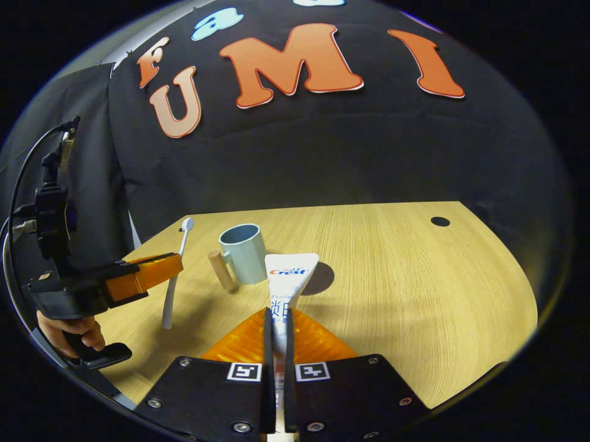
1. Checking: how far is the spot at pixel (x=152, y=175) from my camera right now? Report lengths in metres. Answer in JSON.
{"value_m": 0.670}
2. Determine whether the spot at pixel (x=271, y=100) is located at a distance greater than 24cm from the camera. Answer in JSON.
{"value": true}
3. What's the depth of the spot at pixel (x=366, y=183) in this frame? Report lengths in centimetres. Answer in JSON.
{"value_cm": 51.8}
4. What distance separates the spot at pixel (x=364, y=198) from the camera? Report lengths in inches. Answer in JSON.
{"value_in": 21.6}
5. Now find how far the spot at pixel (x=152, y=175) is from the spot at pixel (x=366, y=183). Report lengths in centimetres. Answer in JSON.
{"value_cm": 82.6}
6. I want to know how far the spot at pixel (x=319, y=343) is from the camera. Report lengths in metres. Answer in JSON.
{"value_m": 0.092}
